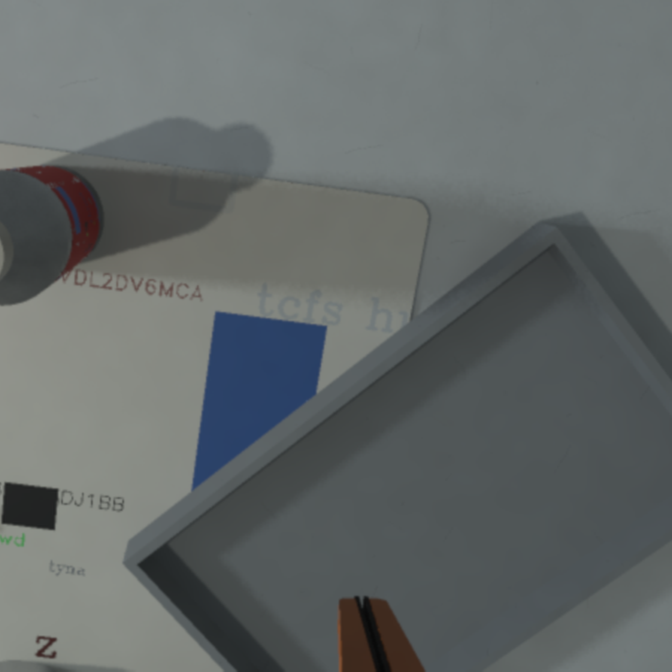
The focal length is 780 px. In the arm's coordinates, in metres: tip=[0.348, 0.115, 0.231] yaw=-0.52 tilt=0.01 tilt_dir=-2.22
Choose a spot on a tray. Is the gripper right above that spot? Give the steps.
Tray: at (442, 481)
Spot straight below the gripper: (275, 296)
Gap right in the picture ≈ 0.099 m
Gap up in the picture ≈ -0.106 m
Picture right, in the arm's axes = (cos(yaw), sin(yaw)) = (cos(-0.52), sin(-0.52)) = (0.868, -0.497)
Picture up, in the arm's axes = (-sin(yaw), cos(yaw)) = (0.497, 0.868)
Move = gap right × picture right + gap up × picture up = 0.099 × (0.868, -0.497) + (-0.106) × (0.497, 0.868) = (0.033, -0.141) m
New position = tip + move = (0.348, 0.115) + (0.033, -0.141) = (0.381, -0.026) m
Length of the move = √(0.033² + (-0.141)²) = 0.145 m
Lined up (within 0.02 m)? 0.145 ≥ 0.02, so no
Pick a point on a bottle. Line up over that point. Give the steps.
Bottle: at (11, 232)
Spot straight below the gripper: (275, 296)
Gap right in the picture ≈ -0.108 m
Gap up in the picture ≈ 0.048 m
Picture right, in the arm's axes = (cos(yaw), sin(yaw)) = (cos(-0.52), sin(-0.52)) = (0.868, -0.497)
Picture up, in the arm's axes = (-sin(yaw), cos(yaw)) = (0.497, 0.868)
Move = gap right × picture right + gap up × picture up = -0.108 × (0.868, -0.497) + 0.048 × (0.497, 0.868) = (-0.070, 0.095) m
New position = tip + move = (0.348, 0.115) + (-0.070, 0.095) = (0.278, 0.210) m
Length of the move = √((-0.070)² + 0.095²) = 0.118 m
Lined up before the move (within 0.02 m)? 0.118 ≥ 0.02, so no
